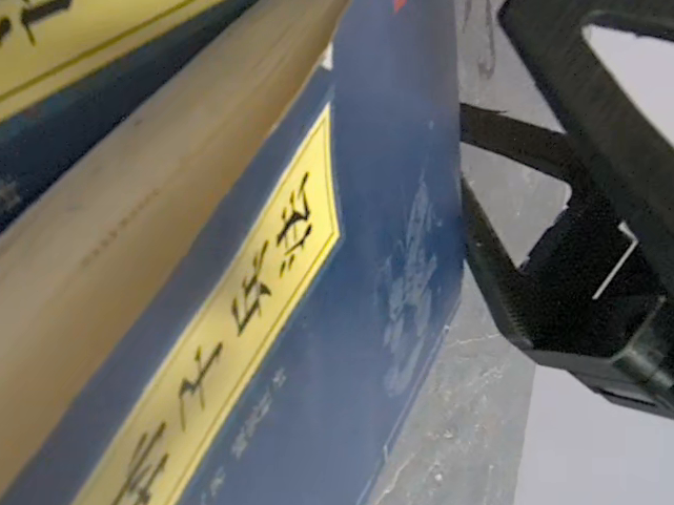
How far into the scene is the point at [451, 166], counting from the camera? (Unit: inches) The camera is 8.2in from the point at [451, 166].
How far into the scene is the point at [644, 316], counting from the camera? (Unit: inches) The camera is 7.7in from the point at [644, 316].
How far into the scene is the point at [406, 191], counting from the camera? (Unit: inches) The camera is 6.9in from the point at [406, 191].
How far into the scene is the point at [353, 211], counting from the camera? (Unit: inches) The camera is 5.7in from the point at [353, 211].
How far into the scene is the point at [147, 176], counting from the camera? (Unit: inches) The camera is 3.8in from the point at [147, 176].
